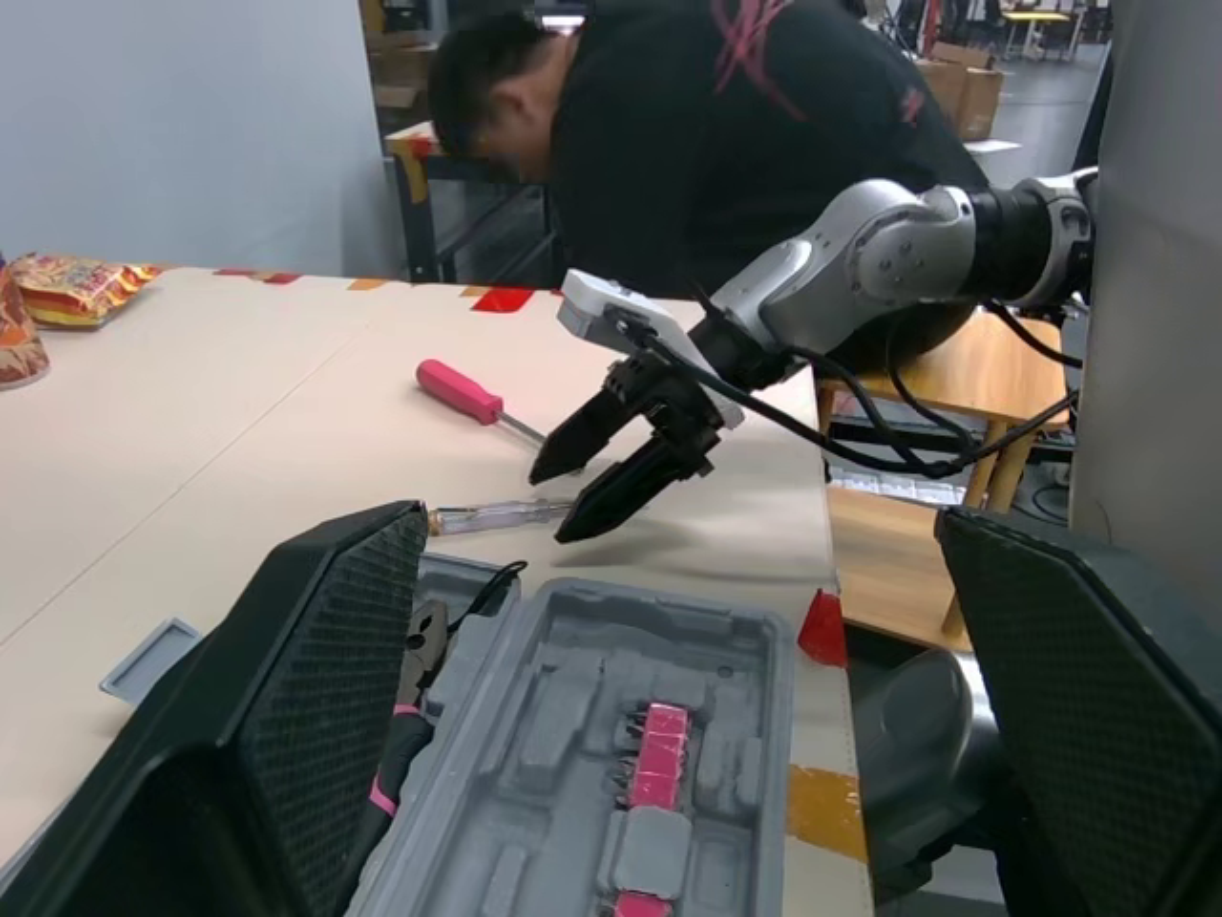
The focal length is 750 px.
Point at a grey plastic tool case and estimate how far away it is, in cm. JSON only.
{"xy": [510, 830], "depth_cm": 26.7}
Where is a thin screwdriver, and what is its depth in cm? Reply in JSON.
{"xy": [455, 390], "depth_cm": 53.7}
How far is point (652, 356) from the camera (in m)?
0.362
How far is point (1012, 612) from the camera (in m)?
0.084
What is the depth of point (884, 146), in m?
0.808
